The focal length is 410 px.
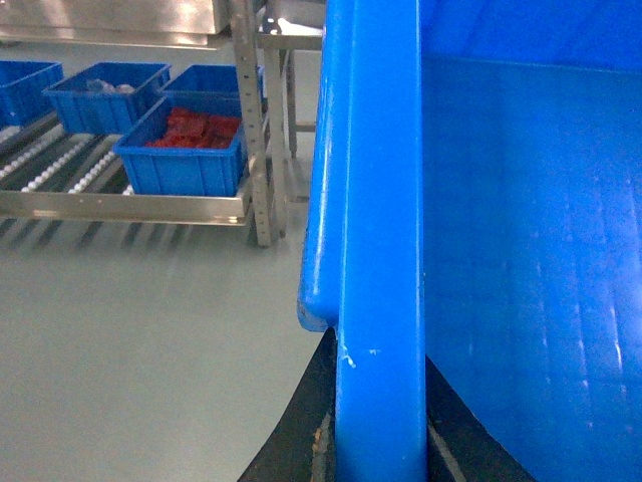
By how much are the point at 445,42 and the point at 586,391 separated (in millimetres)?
240

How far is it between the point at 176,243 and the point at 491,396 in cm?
154.5

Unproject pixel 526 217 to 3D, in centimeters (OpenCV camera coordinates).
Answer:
(12.0, -2.0, 24.7)

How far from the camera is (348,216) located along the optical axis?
3.05 inches

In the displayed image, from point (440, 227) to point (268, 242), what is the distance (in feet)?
4.477

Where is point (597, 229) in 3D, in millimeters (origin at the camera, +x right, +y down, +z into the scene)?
(170, -13, 255)

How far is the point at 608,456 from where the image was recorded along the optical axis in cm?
22.5

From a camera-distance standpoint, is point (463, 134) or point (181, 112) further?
point (181, 112)

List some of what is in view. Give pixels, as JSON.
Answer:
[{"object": "low silver roller shelf", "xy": [129, 206]}]

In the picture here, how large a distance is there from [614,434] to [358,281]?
0.801ft

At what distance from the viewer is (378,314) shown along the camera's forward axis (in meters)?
0.072

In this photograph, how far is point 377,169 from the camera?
0.259 ft

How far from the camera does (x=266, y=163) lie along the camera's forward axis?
1.441 m

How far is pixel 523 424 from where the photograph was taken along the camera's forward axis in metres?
0.213

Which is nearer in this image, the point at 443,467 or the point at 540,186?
the point at 443,467

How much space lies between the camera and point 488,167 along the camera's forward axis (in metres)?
0.254

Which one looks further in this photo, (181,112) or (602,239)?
(181,112)

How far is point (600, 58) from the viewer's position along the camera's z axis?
0.928ft
